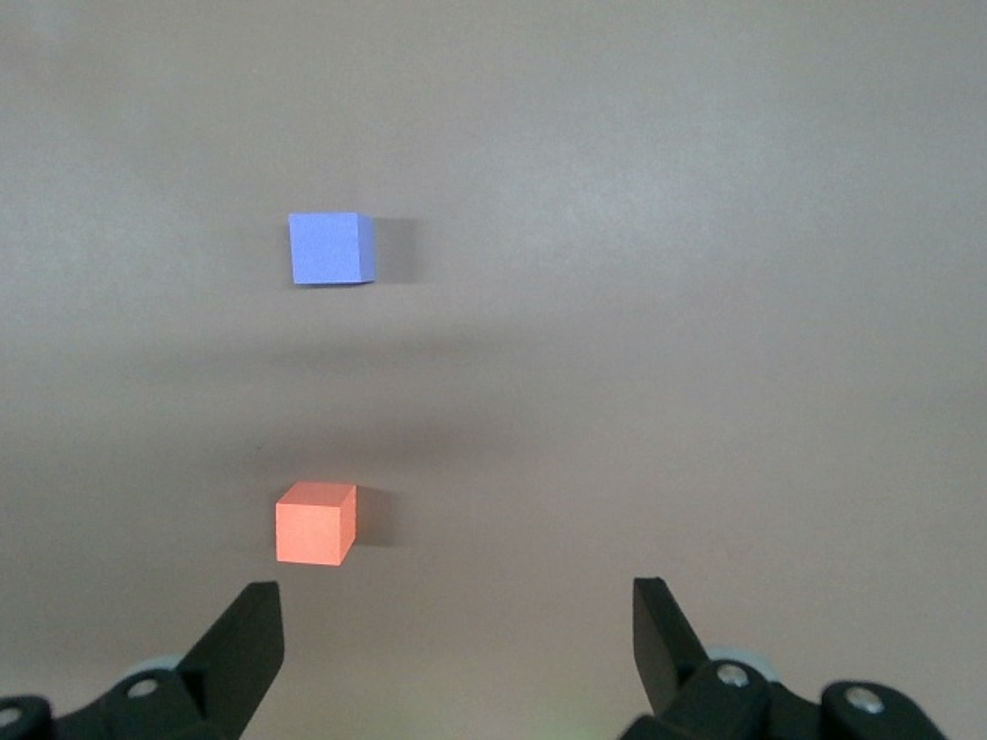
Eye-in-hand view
Prompt: Find the distance between the orange block at x=316, y=512 and the camera. Use centimetres.
Response: around 56.3cm

Prompt: is the orange block at x=316, y=512 thinner than 17cm across
Response: yes

Prompt: Please tell me the depth of the blue block at x=330, y=242 as seen from the camera. Use centimetres.
Response: around 51.3cm

